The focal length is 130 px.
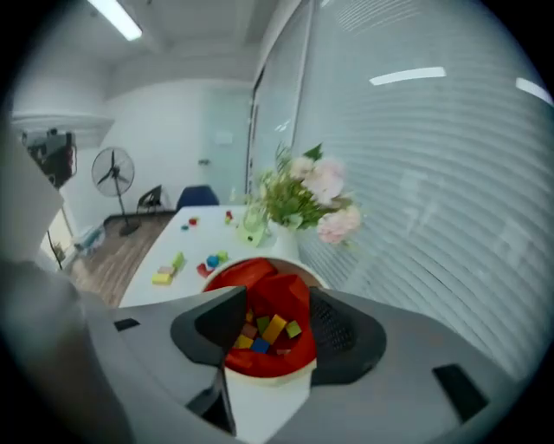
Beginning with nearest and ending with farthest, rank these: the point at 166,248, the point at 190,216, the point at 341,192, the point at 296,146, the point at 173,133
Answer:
the point at 341,192, the point at 166,248, the point at 296,146, the point at 190,216, the point at 173,133

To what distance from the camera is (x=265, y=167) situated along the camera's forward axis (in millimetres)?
1017

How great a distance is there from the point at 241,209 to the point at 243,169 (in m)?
1.748

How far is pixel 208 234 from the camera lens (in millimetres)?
549

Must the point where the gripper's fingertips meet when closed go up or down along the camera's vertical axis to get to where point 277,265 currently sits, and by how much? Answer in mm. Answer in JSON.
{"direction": "down", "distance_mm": 23}

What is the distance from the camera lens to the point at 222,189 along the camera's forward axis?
2319 mm

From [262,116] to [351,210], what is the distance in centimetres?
135.5

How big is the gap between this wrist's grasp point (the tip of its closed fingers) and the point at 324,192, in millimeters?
137

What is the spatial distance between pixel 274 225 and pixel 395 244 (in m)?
0.523

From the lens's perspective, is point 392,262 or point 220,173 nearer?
point 392,262

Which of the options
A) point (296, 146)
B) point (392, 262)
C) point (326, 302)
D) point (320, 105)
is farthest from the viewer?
point (296, 146)

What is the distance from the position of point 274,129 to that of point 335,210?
33.52 inches

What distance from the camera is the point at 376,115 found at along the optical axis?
0.656 ft

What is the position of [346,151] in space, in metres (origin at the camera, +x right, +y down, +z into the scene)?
(0.183, -0.188, 0.303)

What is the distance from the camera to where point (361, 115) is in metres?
0.236

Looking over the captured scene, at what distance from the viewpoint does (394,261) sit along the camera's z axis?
8.24 inches

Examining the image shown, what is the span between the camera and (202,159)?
6.477ft

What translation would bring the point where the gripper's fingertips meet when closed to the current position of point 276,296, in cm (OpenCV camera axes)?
(0.5, 7.5, 10.4)

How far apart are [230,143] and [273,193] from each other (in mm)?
2333

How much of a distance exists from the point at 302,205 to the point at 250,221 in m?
0.359

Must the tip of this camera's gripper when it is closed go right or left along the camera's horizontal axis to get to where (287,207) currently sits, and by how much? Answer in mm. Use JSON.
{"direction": "right", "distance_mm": 24}

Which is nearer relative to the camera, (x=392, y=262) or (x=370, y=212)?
(x=392, y=262)

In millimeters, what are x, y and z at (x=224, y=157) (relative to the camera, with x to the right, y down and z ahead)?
(-932, -1129, 2072)

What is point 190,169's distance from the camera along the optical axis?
1.974 m

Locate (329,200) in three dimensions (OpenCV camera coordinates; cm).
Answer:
(7.1, -2.9, 17.3)

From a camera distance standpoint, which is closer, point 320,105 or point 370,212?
point 370,212

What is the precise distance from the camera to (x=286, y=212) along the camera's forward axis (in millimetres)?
230
